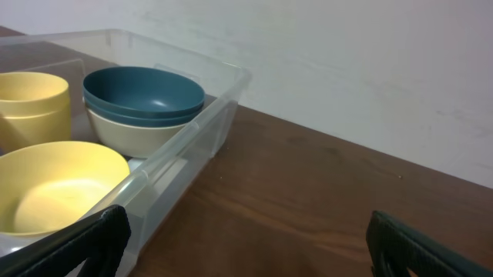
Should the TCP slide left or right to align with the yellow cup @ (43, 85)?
Should be left.
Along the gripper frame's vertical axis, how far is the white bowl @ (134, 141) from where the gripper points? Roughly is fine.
In the end effector's frame, the vertical correction needed to align with the white bowl @ (134, 141) is 66 mm down.
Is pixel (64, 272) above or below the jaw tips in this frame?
In the frame, pixel (64, 272) is below the jaw tips.
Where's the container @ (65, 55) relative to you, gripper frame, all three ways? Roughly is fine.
The container @ (65, 55) is 260 mm to the left, 31 mm up and 302 mm forward.
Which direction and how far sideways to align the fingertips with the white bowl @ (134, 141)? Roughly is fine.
That's 143 mm to the left.
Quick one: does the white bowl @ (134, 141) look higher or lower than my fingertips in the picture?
In the picture, the white bowl @ (134, 141) appears higher than the fingertips.
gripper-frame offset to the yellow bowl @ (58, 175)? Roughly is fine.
The hand-frame displacement from the fingertips to the yellow bowl @ (58, 175) is 197 mm to the left, 74 mm down and 148 mm forward.
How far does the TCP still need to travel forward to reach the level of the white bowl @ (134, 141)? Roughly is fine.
217 mm along the approach axis.
